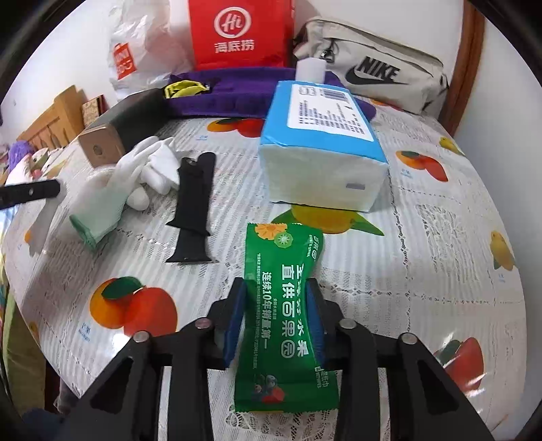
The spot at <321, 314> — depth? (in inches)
It's 3.3 in away.
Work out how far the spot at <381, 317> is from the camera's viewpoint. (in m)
The spot at <381, 317> sits about 0.113 m away.
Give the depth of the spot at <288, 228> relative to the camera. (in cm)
Depth: 14.1 cm.
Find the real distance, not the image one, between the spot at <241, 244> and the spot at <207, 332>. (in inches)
It comes to 3.1 in.
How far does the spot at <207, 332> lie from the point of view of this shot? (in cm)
6.9 cm from the camera.
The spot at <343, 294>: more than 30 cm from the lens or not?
No.
